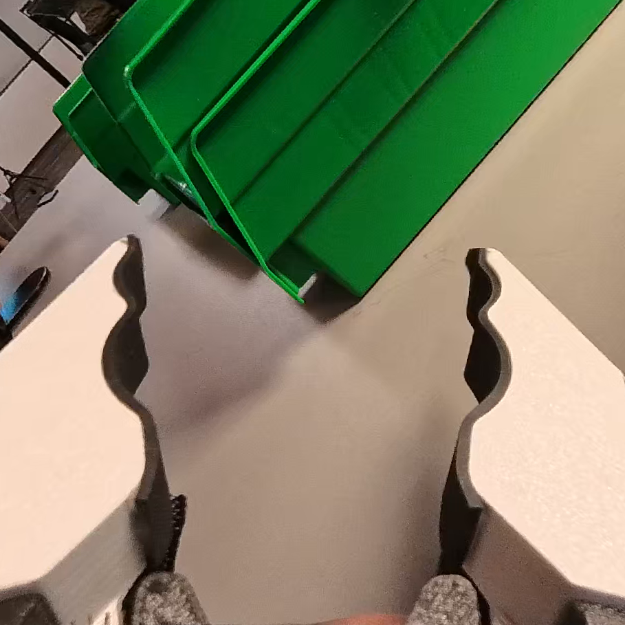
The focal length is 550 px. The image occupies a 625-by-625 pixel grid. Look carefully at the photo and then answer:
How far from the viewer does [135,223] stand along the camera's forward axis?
478 mm

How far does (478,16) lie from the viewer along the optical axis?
20.4 centimetres

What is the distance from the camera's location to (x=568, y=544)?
0.222 feet

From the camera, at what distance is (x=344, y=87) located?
18.9 cm

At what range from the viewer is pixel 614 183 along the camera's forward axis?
7.39 inches
